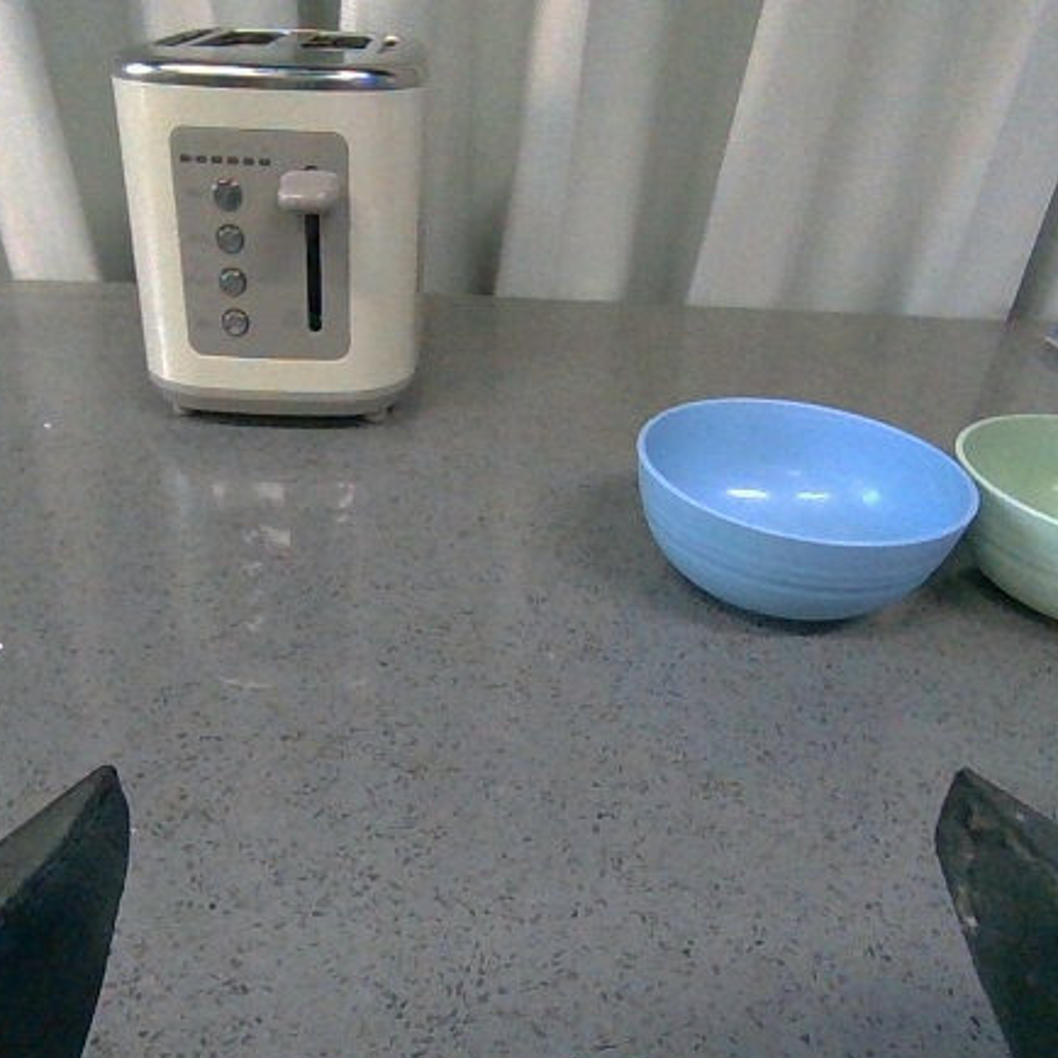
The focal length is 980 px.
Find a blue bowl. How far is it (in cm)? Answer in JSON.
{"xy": [800, 510], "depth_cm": 44.6}
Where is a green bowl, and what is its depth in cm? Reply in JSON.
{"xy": [1054, 542], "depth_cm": 36.5}
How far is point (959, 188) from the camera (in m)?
0.742
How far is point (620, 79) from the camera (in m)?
0.698
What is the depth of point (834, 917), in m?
0.272
